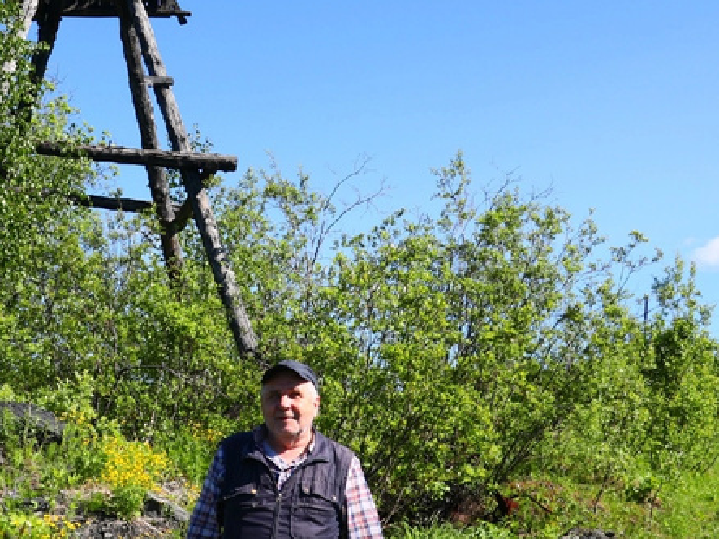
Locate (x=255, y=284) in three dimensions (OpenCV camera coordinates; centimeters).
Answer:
(-136, 20, 1359)

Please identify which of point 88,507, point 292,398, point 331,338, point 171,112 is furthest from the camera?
point 171,112

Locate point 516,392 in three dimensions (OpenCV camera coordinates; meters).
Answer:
(1.73, 1.41, 12.45)

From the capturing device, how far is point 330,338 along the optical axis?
11506mm

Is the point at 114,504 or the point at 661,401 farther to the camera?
the point at 661,401

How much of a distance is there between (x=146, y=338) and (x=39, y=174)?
2.88m

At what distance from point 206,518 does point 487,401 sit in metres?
7.91

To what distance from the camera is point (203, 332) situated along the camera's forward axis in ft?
42.2

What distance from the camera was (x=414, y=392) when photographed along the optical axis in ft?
37.5

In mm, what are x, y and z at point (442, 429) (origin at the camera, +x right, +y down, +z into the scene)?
(837, 1709, 11460)

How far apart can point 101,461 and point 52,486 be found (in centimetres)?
82

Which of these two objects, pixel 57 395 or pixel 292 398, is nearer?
pixel 292 398

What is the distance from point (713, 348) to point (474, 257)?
682 centimetres

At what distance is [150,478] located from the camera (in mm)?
10320

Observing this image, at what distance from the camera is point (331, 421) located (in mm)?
11702

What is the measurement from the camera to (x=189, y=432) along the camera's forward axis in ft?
42.4

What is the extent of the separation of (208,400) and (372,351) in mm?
2618

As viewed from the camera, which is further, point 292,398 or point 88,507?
point 88,507

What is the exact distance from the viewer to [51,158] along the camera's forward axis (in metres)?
14.4

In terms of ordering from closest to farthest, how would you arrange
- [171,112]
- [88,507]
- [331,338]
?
[88,507] < [331,338] < [171,112]

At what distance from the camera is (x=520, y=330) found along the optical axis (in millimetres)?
12048

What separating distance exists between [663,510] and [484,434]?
5299mm

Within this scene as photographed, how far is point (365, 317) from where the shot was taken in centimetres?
1183
